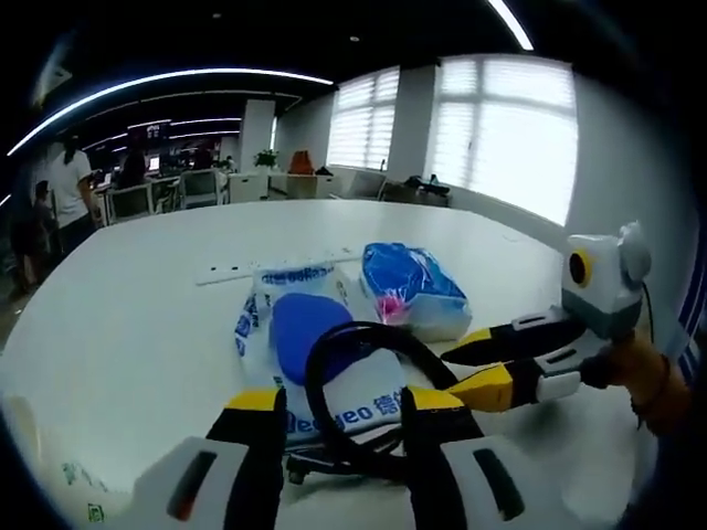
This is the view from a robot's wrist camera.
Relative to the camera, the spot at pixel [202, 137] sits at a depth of 3.97 m.
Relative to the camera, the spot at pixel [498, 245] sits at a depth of 0.72 m.
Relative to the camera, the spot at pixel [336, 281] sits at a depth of 0.28 m.
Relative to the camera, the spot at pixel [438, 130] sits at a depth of 2.17 m.
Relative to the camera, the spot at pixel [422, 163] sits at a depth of 2.37 m.
